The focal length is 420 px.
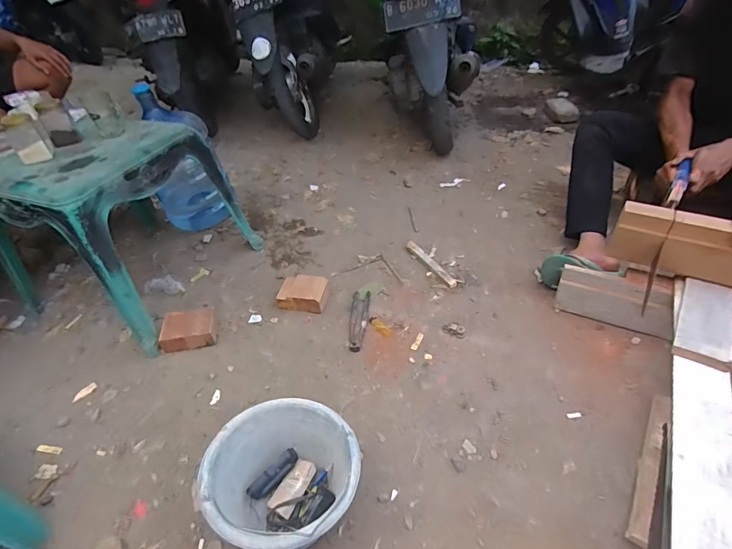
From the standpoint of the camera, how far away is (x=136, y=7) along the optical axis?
1.600m

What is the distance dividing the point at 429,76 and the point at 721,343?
1.080m

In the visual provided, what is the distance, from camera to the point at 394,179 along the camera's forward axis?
1.593 metres

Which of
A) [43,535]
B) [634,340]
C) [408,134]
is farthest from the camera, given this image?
[408,134]

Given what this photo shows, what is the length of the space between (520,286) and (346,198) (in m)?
0.719

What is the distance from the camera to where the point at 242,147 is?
1.948m

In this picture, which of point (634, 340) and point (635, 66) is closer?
point (634, 340)

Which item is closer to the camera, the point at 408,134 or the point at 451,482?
the point at 451,482

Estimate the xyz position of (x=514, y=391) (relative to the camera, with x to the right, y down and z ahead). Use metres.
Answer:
(0.331, 0.260, 0.926)

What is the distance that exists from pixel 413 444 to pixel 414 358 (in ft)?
0.711

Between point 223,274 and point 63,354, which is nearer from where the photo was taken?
point 63,354

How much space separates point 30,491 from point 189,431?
30.8 centimetres

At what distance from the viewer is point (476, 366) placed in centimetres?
98.5

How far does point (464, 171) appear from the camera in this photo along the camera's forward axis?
1617mm

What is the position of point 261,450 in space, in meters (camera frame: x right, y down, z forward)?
(-0.200, 0.337, 0.796)

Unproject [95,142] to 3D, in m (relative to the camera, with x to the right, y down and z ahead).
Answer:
(-0.688, -0.336, 1.058)

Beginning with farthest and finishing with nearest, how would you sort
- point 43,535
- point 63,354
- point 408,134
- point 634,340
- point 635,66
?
point 408,134, point 635,66, point 63,354, point 634,340, point 43,535

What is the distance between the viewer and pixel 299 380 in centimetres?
98.9

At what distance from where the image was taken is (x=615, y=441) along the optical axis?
0.828 metres

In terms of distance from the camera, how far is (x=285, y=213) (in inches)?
59.71

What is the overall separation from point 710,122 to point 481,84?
1.293 metres

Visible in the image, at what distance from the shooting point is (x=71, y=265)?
1.402 m

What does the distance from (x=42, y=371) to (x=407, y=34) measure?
146.5cm
